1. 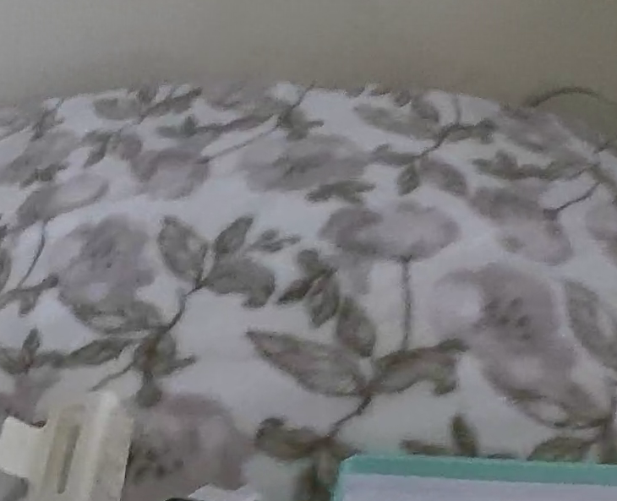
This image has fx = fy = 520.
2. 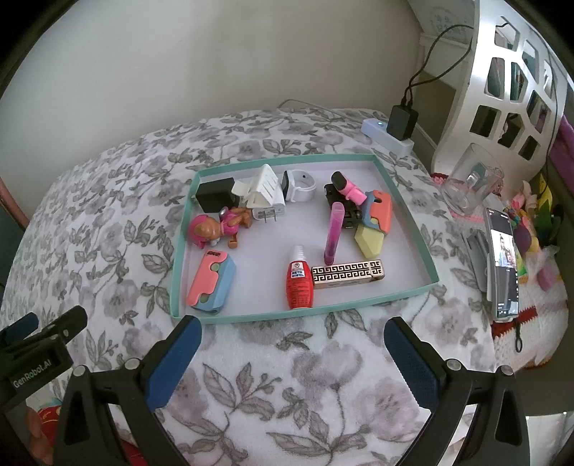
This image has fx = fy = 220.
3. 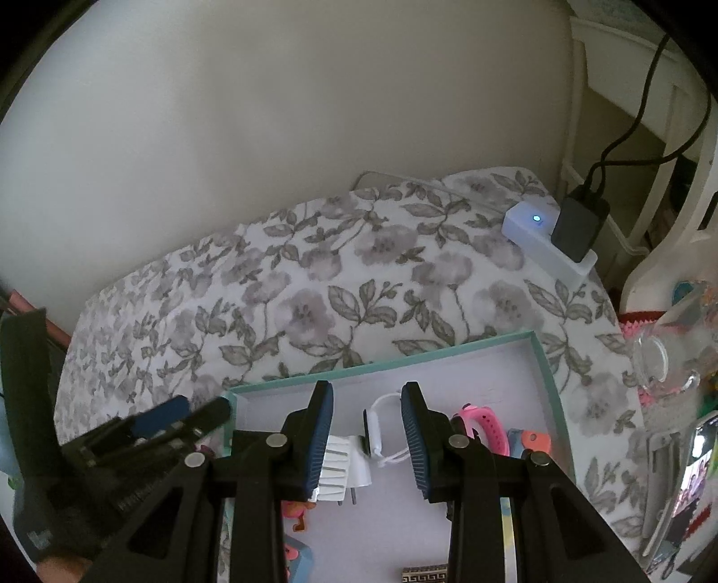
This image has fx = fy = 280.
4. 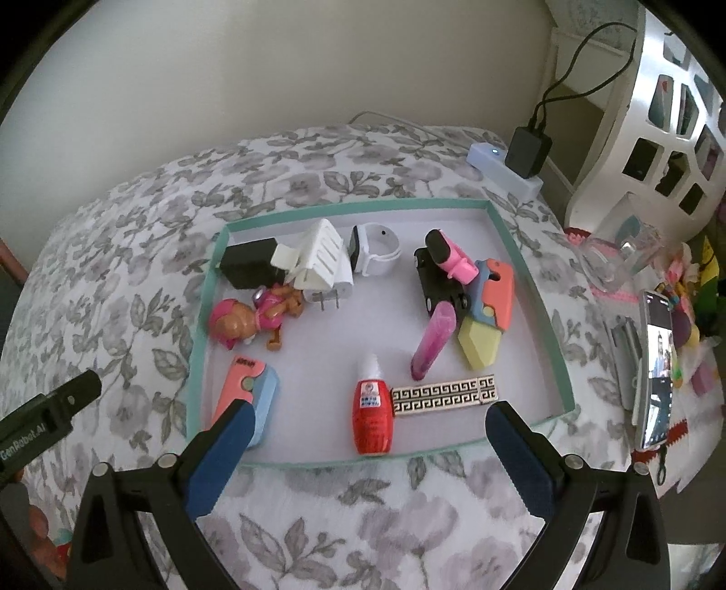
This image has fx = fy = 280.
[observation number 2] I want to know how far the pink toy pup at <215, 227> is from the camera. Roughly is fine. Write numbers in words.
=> Twenty-five centimetres.
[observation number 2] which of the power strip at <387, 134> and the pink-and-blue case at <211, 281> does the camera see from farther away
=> The power strip.
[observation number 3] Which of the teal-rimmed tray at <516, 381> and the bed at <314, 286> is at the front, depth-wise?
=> The teal-rimmed tray.
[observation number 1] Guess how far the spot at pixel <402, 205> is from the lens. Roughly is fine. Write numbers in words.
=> Twenty-nine centimetres.
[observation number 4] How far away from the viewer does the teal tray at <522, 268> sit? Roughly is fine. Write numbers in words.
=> Twenty-three centimetres.
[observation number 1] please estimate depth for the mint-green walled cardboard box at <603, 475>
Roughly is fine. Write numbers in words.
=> Sixteen centimetres.
